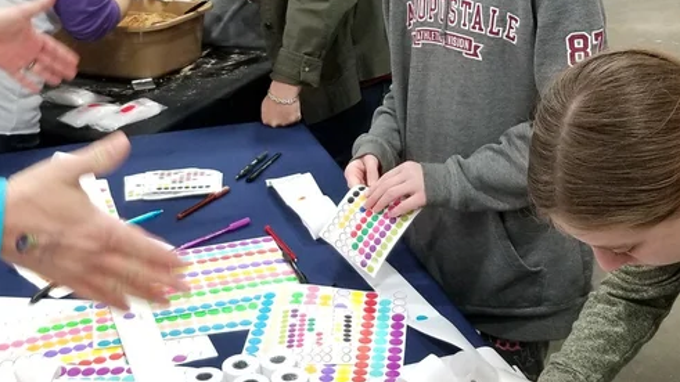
Prompt: I'd like the distance from the camera to the cardboard box.
[A] 5.51 m
[B] 2.60 m
[C] 0.58 m
[D] 1.23 m
Response: B

